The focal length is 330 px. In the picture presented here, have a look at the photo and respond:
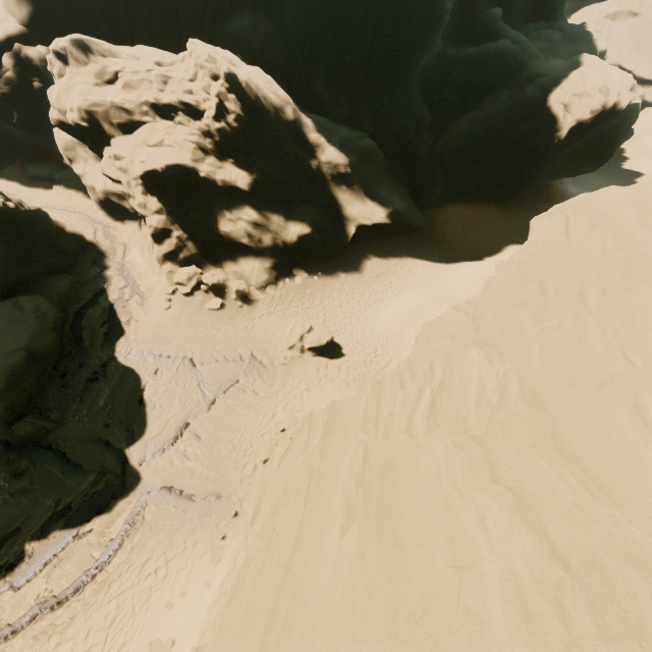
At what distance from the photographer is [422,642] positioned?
14.2 feet

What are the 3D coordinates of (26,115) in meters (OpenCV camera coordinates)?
(-24.03, -16.91, 26.20)

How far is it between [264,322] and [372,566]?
1574 cm

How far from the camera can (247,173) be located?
838 inches

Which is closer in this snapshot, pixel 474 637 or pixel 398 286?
pixel 474 637

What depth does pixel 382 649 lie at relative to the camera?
14.3ft

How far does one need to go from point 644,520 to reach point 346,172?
25.3 m

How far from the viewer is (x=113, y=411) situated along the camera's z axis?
1530 centimetres

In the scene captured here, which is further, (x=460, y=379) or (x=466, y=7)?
(x=466, y=7)

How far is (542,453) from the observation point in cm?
834

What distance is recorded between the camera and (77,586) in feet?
36.1

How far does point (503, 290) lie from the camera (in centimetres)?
1395

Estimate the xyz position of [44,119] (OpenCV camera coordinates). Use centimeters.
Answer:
(-2319, -1699, 2684)

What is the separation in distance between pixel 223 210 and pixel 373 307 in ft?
38.9

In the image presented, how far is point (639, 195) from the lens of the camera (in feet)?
40.8

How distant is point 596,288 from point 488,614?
37.0 ft

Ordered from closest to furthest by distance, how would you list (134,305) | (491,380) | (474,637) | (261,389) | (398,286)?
(474,637) → (491,380) → (261,389) → (134,305) → (398,286)

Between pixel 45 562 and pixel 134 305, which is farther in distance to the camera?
pixel 134 305

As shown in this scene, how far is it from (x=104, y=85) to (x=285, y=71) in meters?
14.2

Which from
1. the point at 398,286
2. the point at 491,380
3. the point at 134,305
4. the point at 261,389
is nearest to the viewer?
the point at 491,380

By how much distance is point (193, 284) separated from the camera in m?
20.1

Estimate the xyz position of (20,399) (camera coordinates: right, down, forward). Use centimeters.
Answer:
(-1340, 324, 1431)

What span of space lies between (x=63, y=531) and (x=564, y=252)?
854 inches
